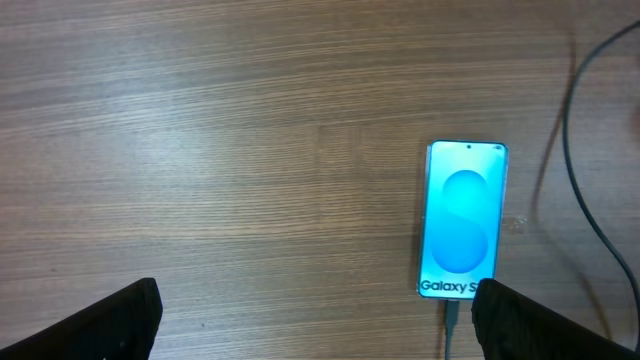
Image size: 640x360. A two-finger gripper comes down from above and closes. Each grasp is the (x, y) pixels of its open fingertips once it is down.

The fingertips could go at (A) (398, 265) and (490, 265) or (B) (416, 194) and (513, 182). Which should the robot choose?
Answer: B

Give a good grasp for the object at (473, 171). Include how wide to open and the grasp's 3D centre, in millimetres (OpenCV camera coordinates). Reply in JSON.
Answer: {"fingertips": [[415, 218], [508, 216]], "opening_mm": 86, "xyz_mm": [130, 33, 296]}

